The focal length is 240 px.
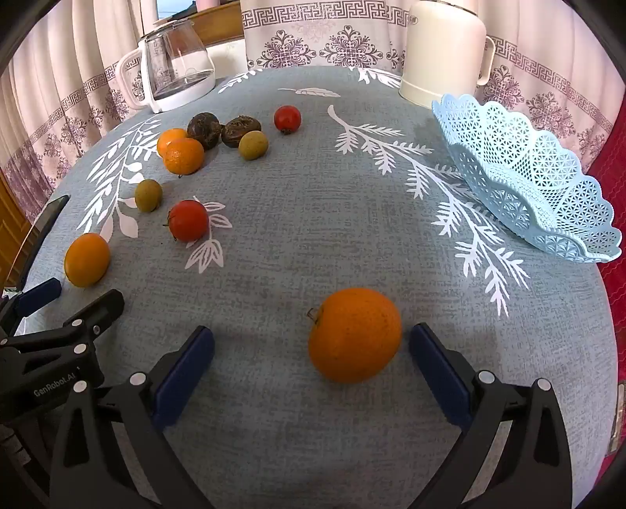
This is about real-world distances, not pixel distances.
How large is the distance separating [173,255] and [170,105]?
40.0 centimetres

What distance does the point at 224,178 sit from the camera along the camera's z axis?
184 mm

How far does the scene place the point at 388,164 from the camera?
181mm

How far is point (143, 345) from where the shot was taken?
105 millimetres

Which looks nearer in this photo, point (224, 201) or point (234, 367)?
point (234, 367)

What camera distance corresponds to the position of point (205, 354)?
9.4 centimetres

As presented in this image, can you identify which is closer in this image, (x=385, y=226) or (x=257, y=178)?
(x=385, y=226)

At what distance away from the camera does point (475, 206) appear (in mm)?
155

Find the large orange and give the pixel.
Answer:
(86,259)

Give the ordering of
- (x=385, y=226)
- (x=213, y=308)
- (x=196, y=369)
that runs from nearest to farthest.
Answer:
(x=196, y=369) < (x=213, y=308) < (x=385, y=226)

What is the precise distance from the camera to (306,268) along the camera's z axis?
13.0cm

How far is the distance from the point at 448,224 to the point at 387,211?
0.045m

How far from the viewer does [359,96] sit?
0.278 m

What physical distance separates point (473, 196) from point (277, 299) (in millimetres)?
174

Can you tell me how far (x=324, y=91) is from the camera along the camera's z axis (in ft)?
0.962

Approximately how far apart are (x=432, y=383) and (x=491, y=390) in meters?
0.027

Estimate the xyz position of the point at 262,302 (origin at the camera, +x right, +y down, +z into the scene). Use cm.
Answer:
(-2.5, 2.2, 12.0)

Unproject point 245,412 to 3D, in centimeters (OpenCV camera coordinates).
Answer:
(-2.9, 6.7, 8.7)
